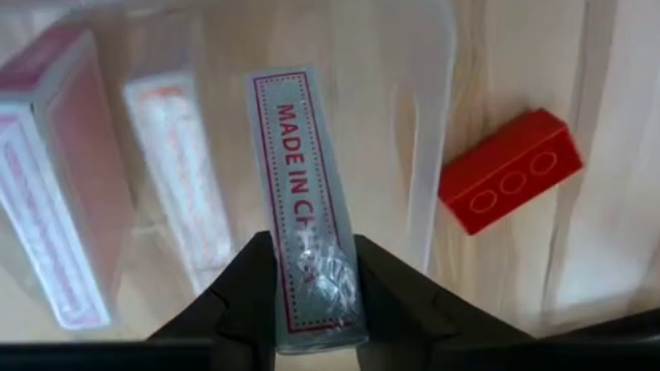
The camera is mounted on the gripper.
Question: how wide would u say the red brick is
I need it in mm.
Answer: 37 millimetres.

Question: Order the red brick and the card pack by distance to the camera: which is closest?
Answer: The card pack.

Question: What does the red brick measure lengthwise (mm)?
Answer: 66 millimetres.

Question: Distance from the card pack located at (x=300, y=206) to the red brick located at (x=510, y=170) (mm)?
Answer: 159 millimetres.

